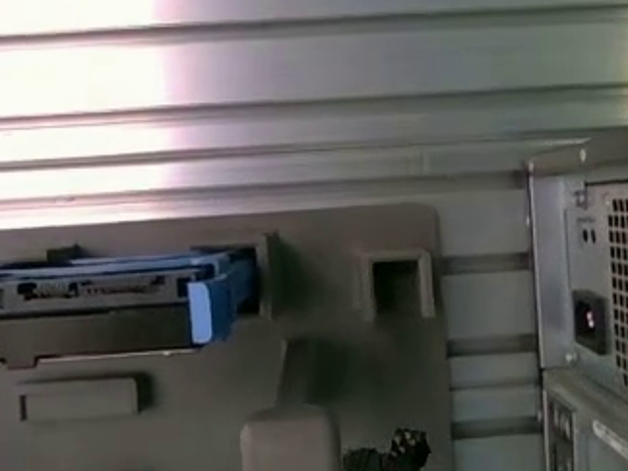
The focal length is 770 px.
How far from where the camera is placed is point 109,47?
1.209 ft

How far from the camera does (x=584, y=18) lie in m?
0.367

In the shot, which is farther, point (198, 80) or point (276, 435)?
point (198, 80)

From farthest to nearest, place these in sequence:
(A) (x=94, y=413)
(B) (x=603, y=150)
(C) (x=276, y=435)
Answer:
1. (A) (x=94, y=413)
2. (B) (x=603, y=150)
3. (C) (x=276, y=435)

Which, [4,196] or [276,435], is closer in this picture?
[276,435]

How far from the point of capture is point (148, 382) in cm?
36.4

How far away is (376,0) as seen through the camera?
14.43 inches

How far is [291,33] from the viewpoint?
368 millimetres

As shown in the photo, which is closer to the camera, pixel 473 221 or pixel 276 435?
pixel 276 435

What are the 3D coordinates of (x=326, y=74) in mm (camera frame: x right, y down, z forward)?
(6, -78, 368)

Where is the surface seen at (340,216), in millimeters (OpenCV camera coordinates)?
(13, -10, 365)

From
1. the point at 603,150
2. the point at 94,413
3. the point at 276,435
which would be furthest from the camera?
the point at 94,413

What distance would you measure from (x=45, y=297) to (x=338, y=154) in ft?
0.603

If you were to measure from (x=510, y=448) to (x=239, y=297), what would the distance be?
0.550ft

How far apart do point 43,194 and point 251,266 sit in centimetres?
12.1

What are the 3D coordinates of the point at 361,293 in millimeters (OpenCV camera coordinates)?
(21, 25, 332)

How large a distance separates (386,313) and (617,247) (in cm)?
10.7

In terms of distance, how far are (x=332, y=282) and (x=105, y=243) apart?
0.108 meters

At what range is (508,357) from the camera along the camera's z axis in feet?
1.224

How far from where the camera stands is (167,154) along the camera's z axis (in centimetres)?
37.0

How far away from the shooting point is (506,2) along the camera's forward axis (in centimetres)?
36.7

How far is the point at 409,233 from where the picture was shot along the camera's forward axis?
1.200 ft

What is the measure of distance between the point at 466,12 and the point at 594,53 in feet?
0.216
